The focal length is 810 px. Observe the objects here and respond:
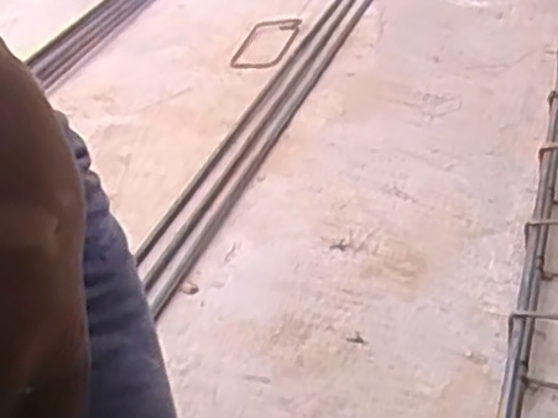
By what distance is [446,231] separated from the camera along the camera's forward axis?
836 millimetres

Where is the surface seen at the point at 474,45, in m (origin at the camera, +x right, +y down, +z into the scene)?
(0.297, -0.250, 1.197)

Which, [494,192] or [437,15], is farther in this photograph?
[437,15]

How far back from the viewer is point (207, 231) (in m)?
0.941

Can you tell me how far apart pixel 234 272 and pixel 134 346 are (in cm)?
47.0

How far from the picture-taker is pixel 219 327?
0.777 metres

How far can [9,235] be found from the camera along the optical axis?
0.209 m

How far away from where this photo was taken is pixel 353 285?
0.785 meters

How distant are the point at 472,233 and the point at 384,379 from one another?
215mm

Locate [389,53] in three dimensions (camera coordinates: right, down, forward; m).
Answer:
(0.172, -0.243, 1.245)

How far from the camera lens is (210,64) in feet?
4.325

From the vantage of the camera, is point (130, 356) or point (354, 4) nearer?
point (130, 356)

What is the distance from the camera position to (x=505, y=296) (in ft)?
2.414

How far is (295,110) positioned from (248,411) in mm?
547

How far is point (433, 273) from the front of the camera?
0.793 metres

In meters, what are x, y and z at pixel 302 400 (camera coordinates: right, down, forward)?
(0.021, 0.158, 0.682)

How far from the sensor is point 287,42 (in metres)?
1.350

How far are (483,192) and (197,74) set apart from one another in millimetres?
570

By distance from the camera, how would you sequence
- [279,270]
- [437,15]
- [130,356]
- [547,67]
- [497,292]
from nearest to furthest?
[130,356]
[497,292]
[279,270]
[547,67]
[437,15]

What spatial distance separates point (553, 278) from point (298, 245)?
0.274 m

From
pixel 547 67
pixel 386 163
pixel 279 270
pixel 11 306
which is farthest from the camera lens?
pixel 547 67

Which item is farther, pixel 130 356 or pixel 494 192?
pixel 494 192

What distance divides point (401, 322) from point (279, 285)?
0.139 meters
